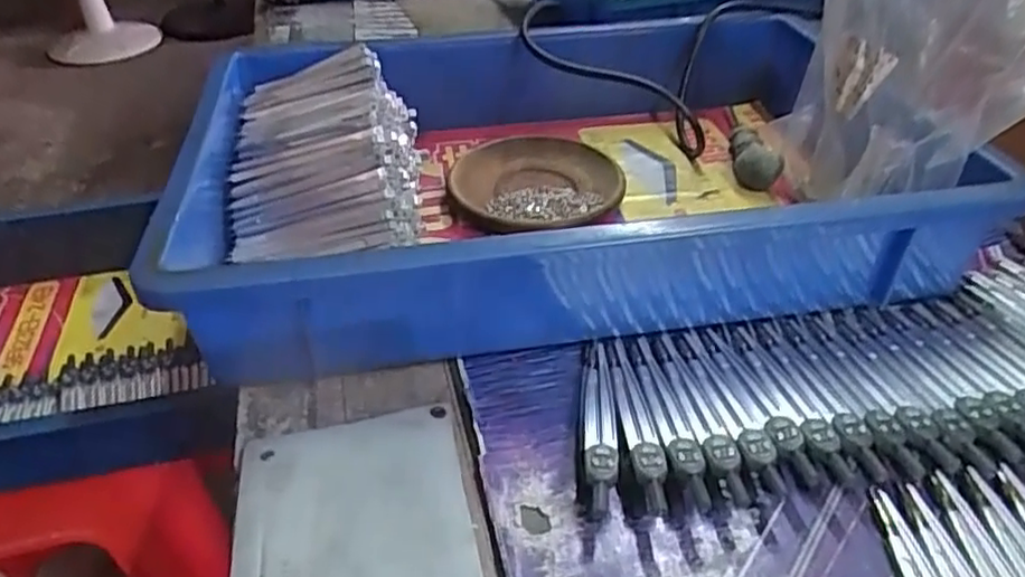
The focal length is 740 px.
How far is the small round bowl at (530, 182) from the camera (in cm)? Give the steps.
Edge pixels: (448, 192), (625, 177)
Actual span ≈ 12.0 cm
Apparent span = √((625 - 448)² + (192 - 177)²) = 178 px
Depth = focal length × actual span / apparent span = 740 × 12.0 / 178 = 49.9 cm
